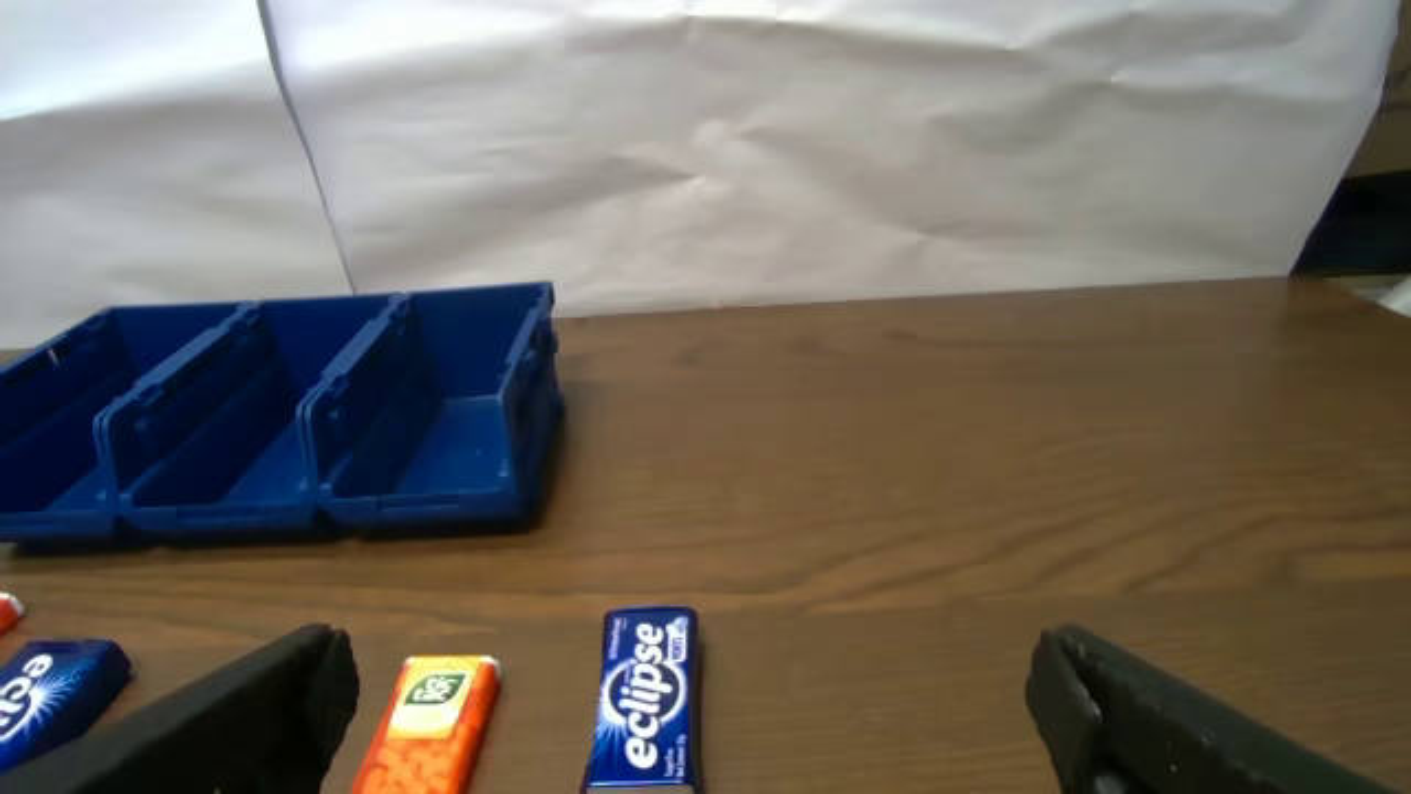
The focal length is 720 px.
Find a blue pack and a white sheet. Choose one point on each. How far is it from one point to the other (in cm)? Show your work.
Blue pack: pixel (644, 759), depth ≈ 24.2 cm
White sheet: pixel (708, 153), depth ≈ 55.8 cm
Offset in the image plane ≈ 31.5 cm
Depth offset = 55.8 - 24.2 = 31.6 cm
Total distance = sqrt(offset in the image plane^2 + depth offset^2) = sqrt(31.5^2 + 31.6^2) = 44.6 cm
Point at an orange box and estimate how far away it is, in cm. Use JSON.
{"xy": [419, 762], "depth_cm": 25.2}
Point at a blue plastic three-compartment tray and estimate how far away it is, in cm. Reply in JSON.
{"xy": [212, 417], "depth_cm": 41.4}
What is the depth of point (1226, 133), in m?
0.571
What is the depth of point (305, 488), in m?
0.359
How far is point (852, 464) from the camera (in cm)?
42.2
